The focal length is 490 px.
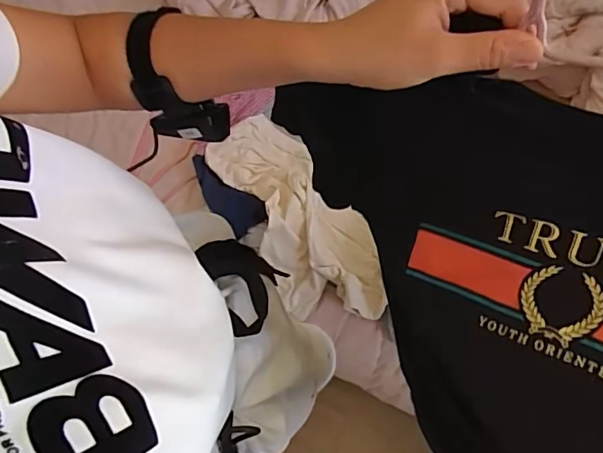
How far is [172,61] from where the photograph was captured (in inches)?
14.80

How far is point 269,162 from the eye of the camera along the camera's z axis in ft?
3.338

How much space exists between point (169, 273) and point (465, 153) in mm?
342

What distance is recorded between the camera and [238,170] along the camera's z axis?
0.997 m

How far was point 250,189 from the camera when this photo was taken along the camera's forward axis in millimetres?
989

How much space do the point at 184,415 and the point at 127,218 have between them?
5.94 inches

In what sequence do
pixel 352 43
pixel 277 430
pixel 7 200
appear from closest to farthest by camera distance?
pixel 7 200, pixel 352 43, pixel 277 430

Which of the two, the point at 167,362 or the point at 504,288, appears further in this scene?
the point at 504,288

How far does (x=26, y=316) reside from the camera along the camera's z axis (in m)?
0.254

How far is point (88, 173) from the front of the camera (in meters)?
0.346

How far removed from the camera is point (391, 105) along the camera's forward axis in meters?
0.536

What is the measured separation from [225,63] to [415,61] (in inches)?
5.52

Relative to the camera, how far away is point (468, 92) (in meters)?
0.490

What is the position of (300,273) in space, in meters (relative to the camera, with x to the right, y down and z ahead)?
(-0.002, 0.091, 0.957)

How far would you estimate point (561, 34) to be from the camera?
883 mm

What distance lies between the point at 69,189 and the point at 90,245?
0.133 ft

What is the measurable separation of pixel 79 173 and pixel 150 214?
65 mm

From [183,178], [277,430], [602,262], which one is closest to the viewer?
[602,262]

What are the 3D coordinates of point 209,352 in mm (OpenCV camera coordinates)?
(-63, 86, 338)

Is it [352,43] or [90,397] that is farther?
[352,43]

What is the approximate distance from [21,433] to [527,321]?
346mm

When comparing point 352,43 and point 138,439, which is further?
point 352,43

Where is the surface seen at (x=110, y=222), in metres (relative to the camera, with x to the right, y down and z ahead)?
(-0.135, -0.003, 0.348)
